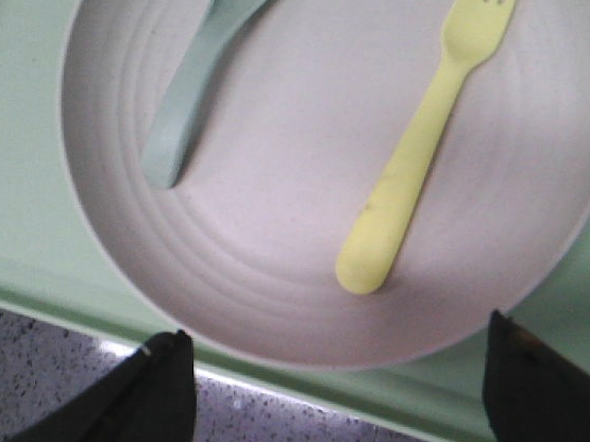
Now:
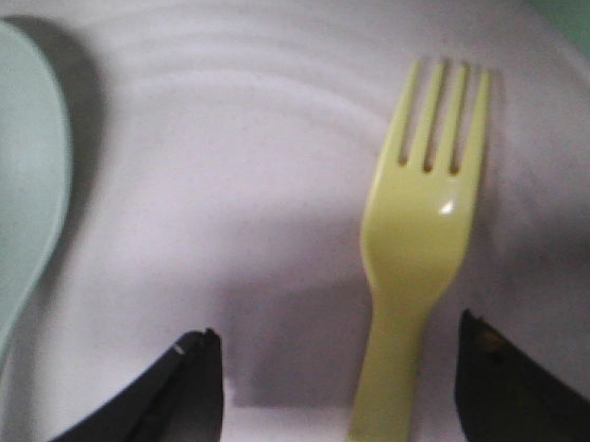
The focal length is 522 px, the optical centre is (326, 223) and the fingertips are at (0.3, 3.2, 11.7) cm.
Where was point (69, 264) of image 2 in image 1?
[269, 14]
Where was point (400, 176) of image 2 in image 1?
[470, 0]
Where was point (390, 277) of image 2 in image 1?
[452, 50]
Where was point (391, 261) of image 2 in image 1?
[455, 41]
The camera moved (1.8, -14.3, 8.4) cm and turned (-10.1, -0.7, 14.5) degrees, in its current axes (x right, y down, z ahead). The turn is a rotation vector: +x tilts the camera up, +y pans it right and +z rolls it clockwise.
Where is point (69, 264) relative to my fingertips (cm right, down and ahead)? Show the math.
Same point in image 1: (269, 14)
Lens distortion: small
Without the rotation = (269, 14) rotated by (10.1, 0.7, -14.5) degrees = (203, -78)
Parallax in y = -78 − 264 = -342 px
Pixels from centre = -78 − 223 = -301 px
Depth = (focal length × move down − pixels from centre × move ahead) ÷ parallax = (522 × (-14.3) − (-301) × 8.4) ÷ (-342) = (-7464.6 − (-2528.4)) ÷ (-342) = -4936.2 ÷ (-342) = 14.4 cm
Right of the camera = (x − centre x) × depth ÷ focal length = (69 − 326) × 14.4 ÷ 522 = -7.1 cm
Down from the camera = (y − centre y) × depth ÷ focal length = (264 − 223) × 14.4 ÷ 522 = 1.1 cm
From the fingertips = (right, down, depth) − fingertips = (-7.1, 1.1, 14.4) − (0.3, 3.2, 11.7) = (-7.4, -2.1, 2.7) cm
If I closed now, would that point be between the fingertips? no
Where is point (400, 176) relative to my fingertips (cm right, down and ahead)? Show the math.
Same point in image 1: (470, 0)
Lens distortion: small
Without the rotation = (470, 0) rotated by (10.1, 0.7, -14.5) degrees = (413, -154)
Parallax in y = -154 − 176 = -330 px
Pixels from centre = -154 − 223 = -377 px
Depth = (focal length × move down − pixels from centre × move ahead) ÷ parallax = (522 × (-14.3) − (-377) × 8.4) ÷ (-330) = (-7464.6 − (-3166.8)) ÷ (-330) = -4297.8 ÷ (-330) = 13.0 cm
Right of the camera = (x − centre x) × depth ÷ focal length = (400 − 326) × 13.0 ÷ 522 = 1.8 cm
Down from the camera = (y − centre y) × depth ÷ focal length = (176 − 223) × 13.0 ÷ 522 = -1.2 cm
From the fingertips = (right, down, depth) − fingertips = (1.8, -1.2, 13.0) − (0.3, 3.2, 11.7) = (1.5, -4.4, 1.3) cm
If I closed now, would that point be between the fingertips? no
